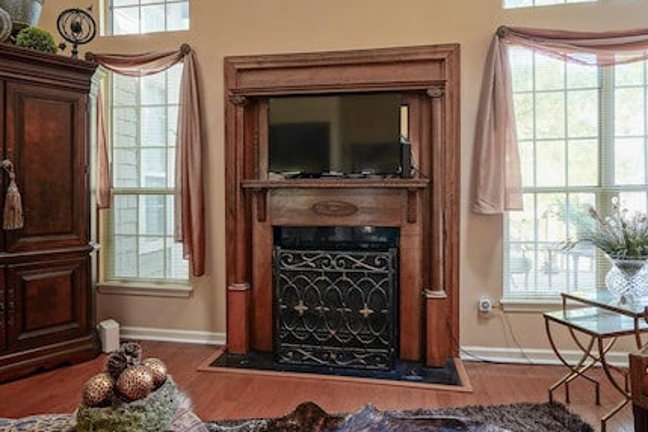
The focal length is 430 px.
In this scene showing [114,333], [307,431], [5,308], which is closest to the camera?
[307,431]

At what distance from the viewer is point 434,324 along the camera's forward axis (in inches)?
122

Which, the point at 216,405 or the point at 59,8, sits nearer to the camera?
the point at 216,405

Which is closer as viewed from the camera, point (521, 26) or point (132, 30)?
point (521, 26)

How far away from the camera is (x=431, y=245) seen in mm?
3183

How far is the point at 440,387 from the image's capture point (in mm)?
2805

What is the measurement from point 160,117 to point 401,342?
2.66 metres

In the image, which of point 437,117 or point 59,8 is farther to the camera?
point 59,8

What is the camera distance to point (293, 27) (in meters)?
3.33

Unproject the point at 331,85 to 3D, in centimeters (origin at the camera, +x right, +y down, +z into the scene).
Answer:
(5, -97, 316)

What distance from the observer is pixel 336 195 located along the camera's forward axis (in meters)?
3.16

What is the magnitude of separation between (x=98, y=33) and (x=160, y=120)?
36.8 inches

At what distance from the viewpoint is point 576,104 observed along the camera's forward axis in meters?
3.14

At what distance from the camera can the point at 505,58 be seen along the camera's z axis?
9.99ft

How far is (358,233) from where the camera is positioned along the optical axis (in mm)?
3230

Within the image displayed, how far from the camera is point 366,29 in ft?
10.6

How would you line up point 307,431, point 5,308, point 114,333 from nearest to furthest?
point 307,431
point 5,308
point 114,333

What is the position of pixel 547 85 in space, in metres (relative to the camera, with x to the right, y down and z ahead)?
(1.64, -0.96, 3.15)

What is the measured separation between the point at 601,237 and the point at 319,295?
1.81 metres

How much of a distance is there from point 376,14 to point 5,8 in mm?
2687

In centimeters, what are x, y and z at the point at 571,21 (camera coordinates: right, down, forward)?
(177, -139, 305)

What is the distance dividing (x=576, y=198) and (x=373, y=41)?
1894 millimetres

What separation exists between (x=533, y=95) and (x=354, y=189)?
4.92 ft
